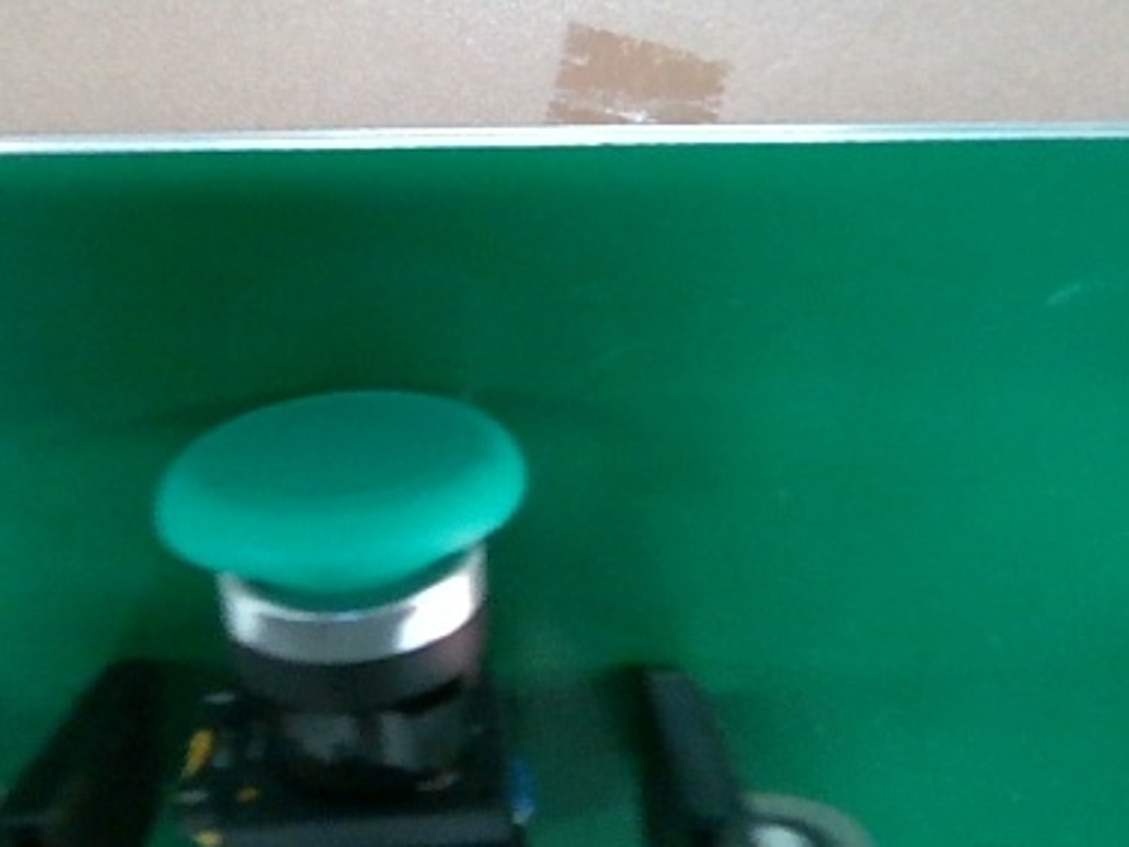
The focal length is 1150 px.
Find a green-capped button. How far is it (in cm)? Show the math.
Position in the image: (334, 497)
Endpoints: (158, 497), (521, 497)
Size in the image = 521 - 158 = 363 px
Real size ≈ 3.8 cm
Distance from the camera = focal length × real size / size in the image = 1150 × 3.8 / 363 = 12.0 cm
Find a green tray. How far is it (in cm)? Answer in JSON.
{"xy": [999, 459], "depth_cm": 14.2}
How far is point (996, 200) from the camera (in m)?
0.136
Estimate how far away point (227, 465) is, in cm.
12.6
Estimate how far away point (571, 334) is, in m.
0.136
